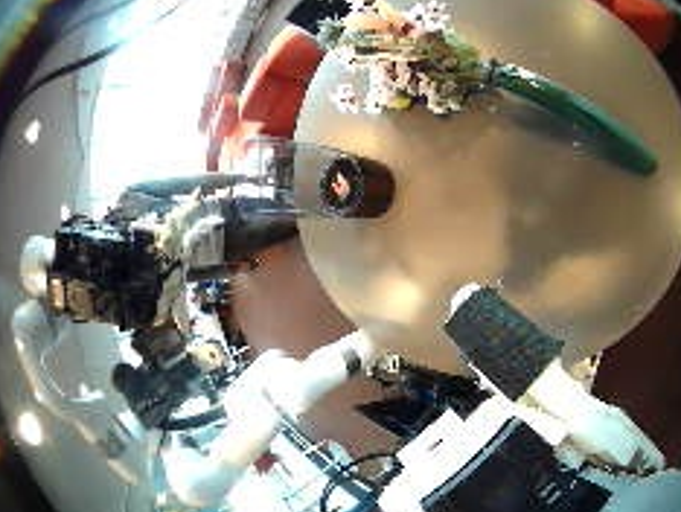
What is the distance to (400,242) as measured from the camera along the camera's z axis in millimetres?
406

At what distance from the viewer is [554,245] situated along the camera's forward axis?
20.7 centimetres

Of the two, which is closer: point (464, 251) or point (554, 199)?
point (554, 199)

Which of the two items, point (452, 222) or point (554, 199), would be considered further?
point (452, 222)

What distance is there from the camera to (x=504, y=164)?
24.8 cm

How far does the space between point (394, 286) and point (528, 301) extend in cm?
24.7

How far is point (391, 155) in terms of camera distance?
1.302ft

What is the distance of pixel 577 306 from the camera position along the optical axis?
0.596 ft

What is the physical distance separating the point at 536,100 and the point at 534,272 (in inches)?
9.17

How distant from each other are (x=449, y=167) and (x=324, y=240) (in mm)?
359

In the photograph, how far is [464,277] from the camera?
1.038 ft

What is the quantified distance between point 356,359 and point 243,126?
2.41 meters

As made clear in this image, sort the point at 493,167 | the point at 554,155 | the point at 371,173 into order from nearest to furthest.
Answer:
the point at 554,155
the point at 493,167
the point at 371,173

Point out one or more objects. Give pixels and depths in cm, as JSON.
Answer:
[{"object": "table", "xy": [548, 234], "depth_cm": 21.2}]

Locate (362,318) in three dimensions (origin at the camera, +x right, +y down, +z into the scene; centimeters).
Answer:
(5.0, 14.9, 51.1)

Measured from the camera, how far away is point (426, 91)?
25.7 centimetres

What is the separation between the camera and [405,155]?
373 millimetres

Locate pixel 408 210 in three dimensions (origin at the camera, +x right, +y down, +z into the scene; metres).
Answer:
(0.122, -0.084, 0.384)
